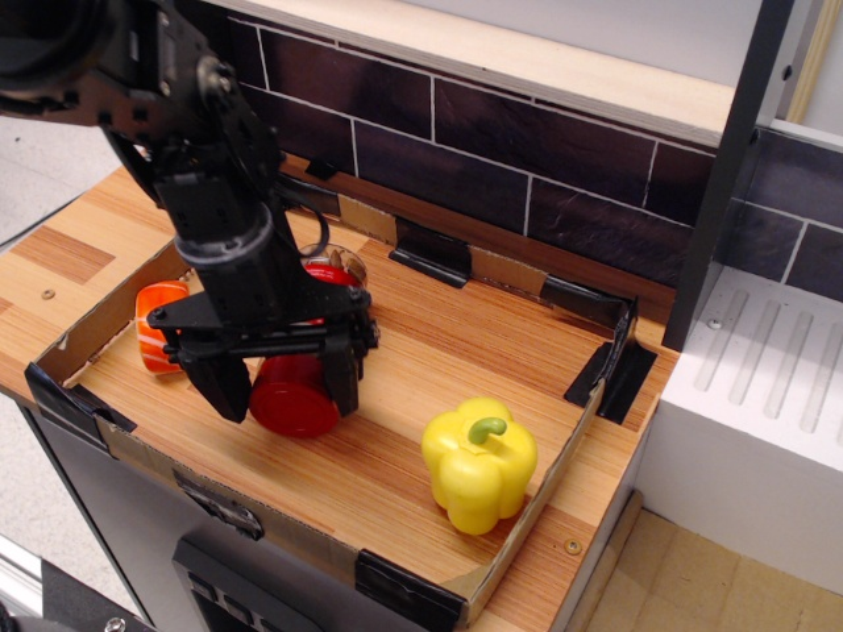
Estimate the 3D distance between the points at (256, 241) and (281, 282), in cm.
3.7
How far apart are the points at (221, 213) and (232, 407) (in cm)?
12.1
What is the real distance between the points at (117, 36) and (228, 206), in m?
0.080
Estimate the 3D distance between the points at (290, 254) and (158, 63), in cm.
12.9
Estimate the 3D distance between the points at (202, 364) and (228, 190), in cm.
9.9
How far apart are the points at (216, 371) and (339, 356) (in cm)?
6.3
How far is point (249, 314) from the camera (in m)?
0.341
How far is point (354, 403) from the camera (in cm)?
37.9
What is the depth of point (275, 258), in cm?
34.2
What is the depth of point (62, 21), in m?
0.195
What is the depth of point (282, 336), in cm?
36.5
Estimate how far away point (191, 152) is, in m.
0.302
